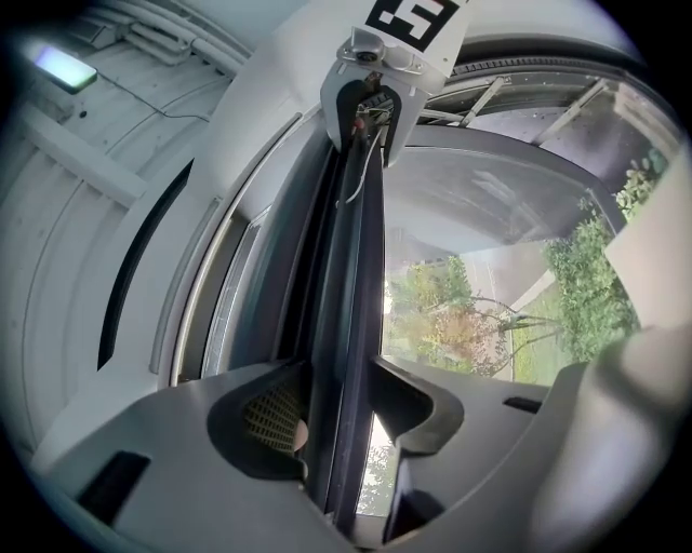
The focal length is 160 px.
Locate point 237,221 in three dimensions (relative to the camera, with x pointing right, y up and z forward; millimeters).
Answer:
(-500, 248, 667)

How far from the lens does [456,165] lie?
1.049 feet

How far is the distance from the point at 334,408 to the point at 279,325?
63 mm

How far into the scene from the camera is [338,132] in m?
0.152

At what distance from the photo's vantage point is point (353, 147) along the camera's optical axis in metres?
0.149

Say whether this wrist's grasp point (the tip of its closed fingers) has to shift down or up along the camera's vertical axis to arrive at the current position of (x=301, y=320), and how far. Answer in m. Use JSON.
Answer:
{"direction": "up", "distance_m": 0.023}

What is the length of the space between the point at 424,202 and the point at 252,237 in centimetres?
69.7

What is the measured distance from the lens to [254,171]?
198 mm

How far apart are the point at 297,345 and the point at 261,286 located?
0.147 feet

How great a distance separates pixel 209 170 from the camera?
0.463m

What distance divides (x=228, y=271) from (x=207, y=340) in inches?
12.03

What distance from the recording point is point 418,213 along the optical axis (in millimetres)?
509

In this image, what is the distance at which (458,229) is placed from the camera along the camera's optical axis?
0.533 m

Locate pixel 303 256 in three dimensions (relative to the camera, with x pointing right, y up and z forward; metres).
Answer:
(-0.030, 0.013, 0.116)

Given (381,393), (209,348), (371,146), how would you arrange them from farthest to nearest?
1. (209,348)
2. (371,146)
3. (381,393)

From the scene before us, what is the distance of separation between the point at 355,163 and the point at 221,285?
72.3 centimetres

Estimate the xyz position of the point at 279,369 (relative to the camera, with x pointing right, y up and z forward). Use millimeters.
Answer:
(-33, -48, 72)

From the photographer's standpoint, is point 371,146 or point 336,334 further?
point 371,146

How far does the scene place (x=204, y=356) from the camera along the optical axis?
1.643 ft

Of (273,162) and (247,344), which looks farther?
(273,162)

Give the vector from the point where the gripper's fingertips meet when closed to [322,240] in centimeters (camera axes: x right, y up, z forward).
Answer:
(-2.5, 8.0, 1.3)

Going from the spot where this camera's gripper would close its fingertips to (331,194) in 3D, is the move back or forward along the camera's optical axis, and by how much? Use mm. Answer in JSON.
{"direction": "forward", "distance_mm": 27}

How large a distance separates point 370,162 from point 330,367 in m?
0.179

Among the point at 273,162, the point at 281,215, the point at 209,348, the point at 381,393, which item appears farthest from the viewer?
the point at 209,348

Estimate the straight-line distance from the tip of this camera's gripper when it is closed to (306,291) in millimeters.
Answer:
55

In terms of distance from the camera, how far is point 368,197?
12.9 centimetres

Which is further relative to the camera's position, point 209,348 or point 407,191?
point 209,348
